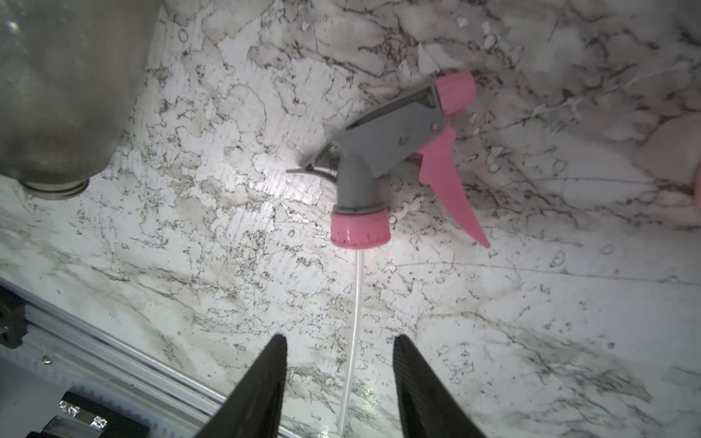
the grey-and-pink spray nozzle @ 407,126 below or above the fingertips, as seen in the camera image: above
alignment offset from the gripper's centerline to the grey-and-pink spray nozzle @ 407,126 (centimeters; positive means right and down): (2.7, -7.2)
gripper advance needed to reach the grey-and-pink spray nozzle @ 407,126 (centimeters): 4.7
